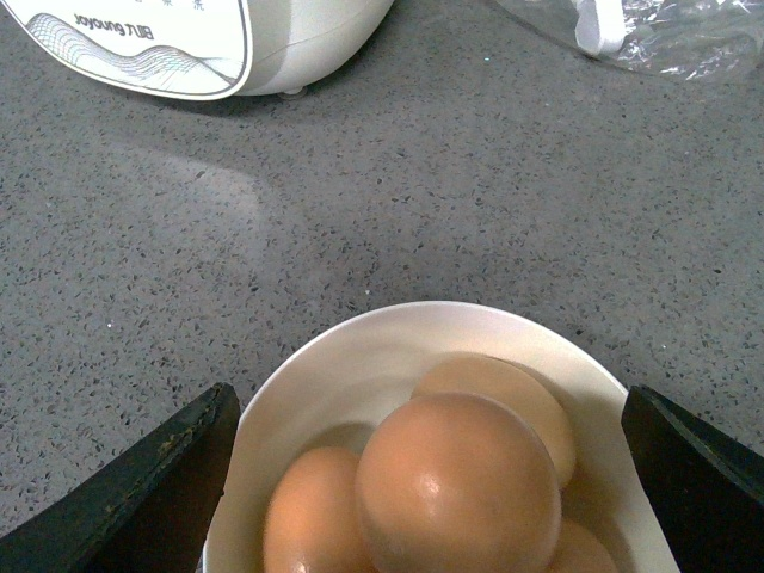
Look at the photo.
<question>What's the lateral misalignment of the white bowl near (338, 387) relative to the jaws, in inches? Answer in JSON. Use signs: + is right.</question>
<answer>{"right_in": -0.9}</answer>
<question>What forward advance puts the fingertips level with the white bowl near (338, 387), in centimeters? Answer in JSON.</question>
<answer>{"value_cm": 3.7}</answer>
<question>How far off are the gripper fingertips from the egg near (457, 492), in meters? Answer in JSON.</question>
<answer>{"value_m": 0.020}</answer>
